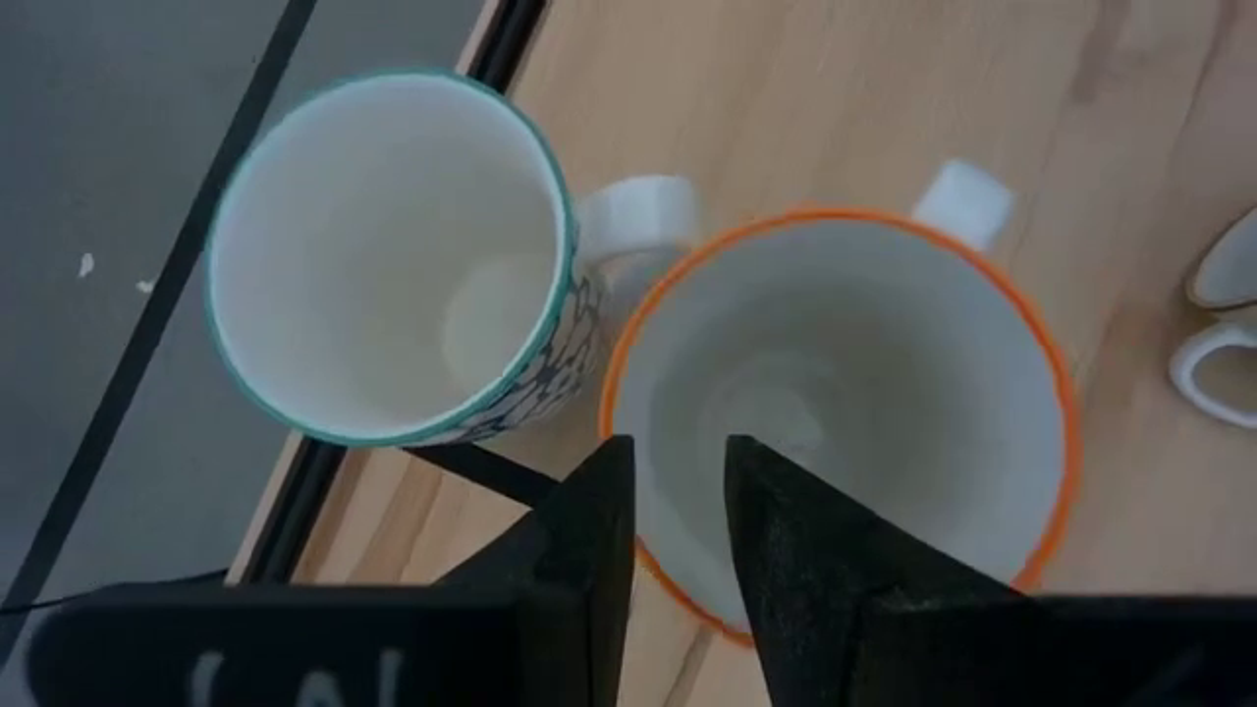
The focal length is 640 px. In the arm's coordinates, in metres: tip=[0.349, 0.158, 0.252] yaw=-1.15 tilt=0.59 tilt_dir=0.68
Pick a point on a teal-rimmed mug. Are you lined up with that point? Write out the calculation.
Teal-rimmed mug: pixel (383, 258)
Spot straight below the gripper: (732, 494)
Error right in the image ≈ -0.076 m
Error up in the image ≈ 0.054 m
Image right, in the arm's axes = (cos(yaw), sin(yaw)) = (cos(-1.15), sin(-1.15)) = (0.408, -0.913)
Image up, in the arm's axes = (-sin(yaw), cos(yaw)) = (0.913, 0.408)
Move = error right · image right + error up · image up = -0.076 · (0.408, -0.913) + 0.054 · (0.913, 0.408) = (0.018, 0.091) m
Goal = tip + move = (0.349, 0.158) + (0.018, 0.091) = (0.367, 0.249) m
Length of the move = √(0.018² + 0.091²) = 0.093 m
Lined up (within 0.02 m)? 0.093 ≥ 0.02, so no
